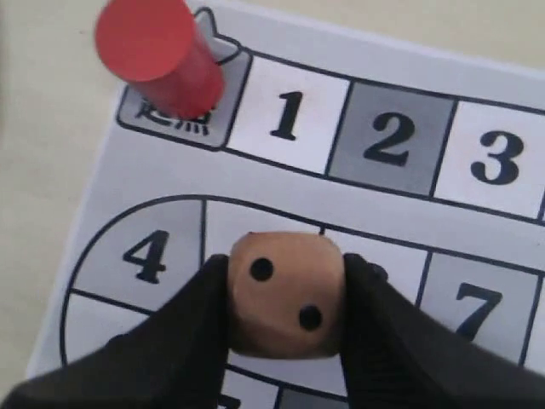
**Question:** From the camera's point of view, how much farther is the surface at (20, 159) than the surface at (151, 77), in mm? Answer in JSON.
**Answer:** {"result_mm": 57}

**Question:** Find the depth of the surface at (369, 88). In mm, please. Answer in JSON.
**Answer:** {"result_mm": 188}

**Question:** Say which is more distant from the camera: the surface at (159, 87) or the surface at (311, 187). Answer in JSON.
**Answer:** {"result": "surface at (311, 187)"}

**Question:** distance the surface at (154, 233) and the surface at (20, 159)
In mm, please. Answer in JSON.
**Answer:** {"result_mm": 72}

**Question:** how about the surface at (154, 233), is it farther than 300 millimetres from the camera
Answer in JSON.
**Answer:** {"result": false}

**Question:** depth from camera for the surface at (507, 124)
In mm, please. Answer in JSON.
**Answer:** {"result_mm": 182}

